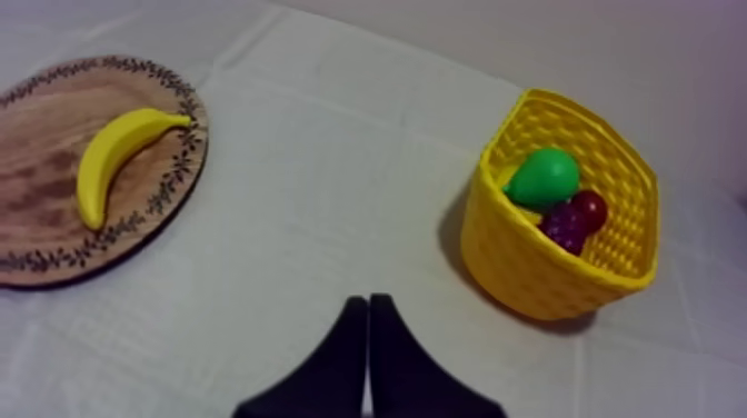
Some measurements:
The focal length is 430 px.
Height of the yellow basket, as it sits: 10.6 centimeters.
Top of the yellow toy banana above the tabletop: 3.7 centimeters.
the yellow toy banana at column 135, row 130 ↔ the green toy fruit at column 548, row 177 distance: 40.8 centimeters.
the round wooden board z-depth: 35.4 centimeters.
